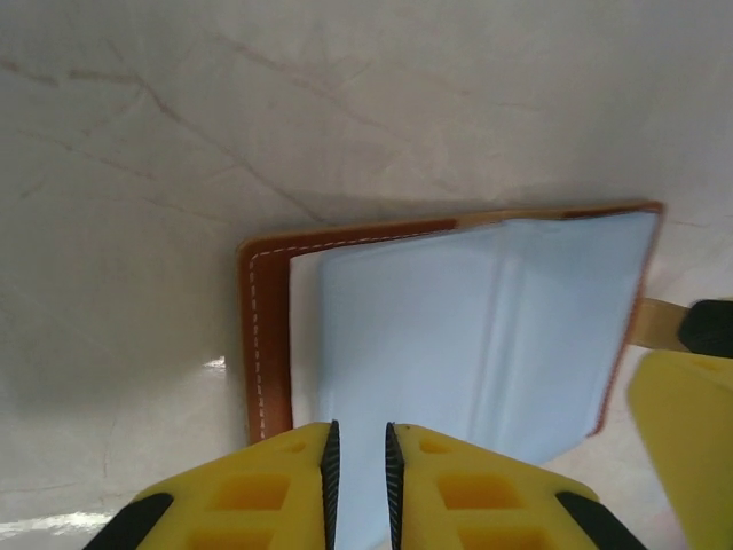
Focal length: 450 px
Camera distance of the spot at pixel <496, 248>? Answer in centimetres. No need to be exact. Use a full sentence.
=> The spot at pixel <496, 248> appears at a camera distance of 12 centimeters.
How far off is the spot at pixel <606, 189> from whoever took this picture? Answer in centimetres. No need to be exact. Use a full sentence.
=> Looking through the camera, the spot at pixel <606, 189> is about 15 centimeters away.
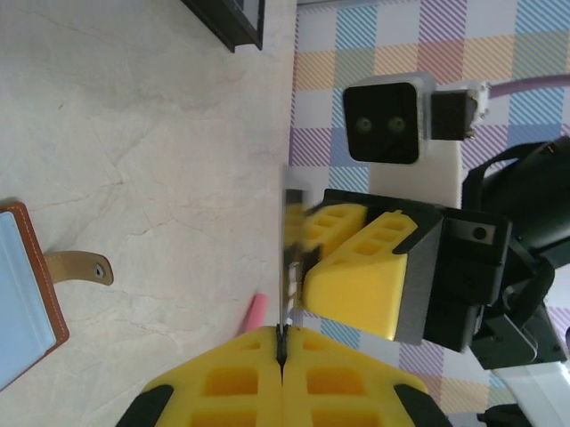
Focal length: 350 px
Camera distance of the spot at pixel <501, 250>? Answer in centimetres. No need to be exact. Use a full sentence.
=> The spot at pixel <501, 250> appears at a camera distance of 16 centimeters.
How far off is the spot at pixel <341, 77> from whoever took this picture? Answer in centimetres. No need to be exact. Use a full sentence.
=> Looking through the camera, the spot at pixel <341, 77> is about 79 centimeters away.
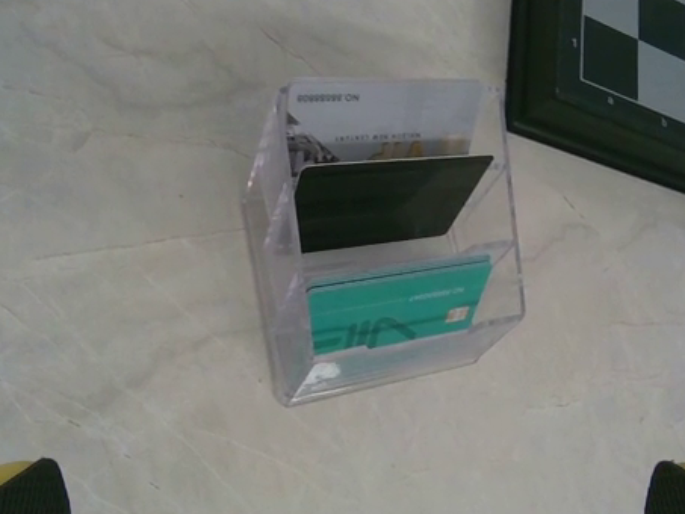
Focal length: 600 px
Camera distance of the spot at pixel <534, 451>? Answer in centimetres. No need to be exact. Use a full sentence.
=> The spot at pixel <534, 451> appears at a camera distance of 30 centimeters.
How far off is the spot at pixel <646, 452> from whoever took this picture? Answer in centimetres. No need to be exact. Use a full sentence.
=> Looking through the camera, the spot at pixel <646, 452> is about 33 centimeters away.
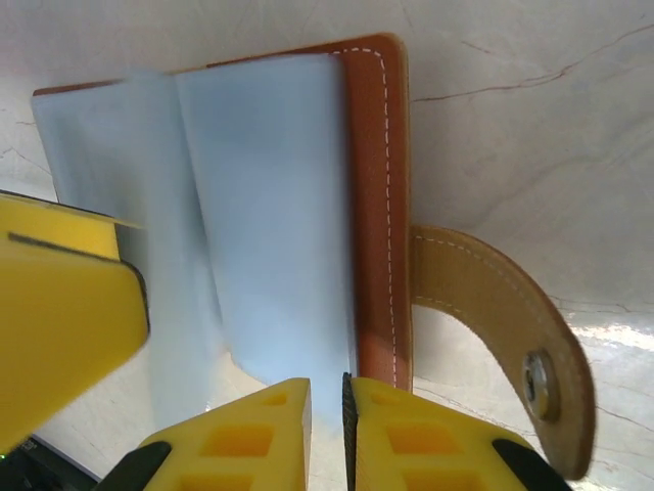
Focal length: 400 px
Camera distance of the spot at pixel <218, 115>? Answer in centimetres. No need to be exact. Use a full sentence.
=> The spot at pixel <218, 115> appears at a camera distance of 11 centimeters.
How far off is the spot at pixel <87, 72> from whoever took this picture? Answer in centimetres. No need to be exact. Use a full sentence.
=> Looking through the camera, the spot at pixel <87, 72> is about 15 centimeters away.
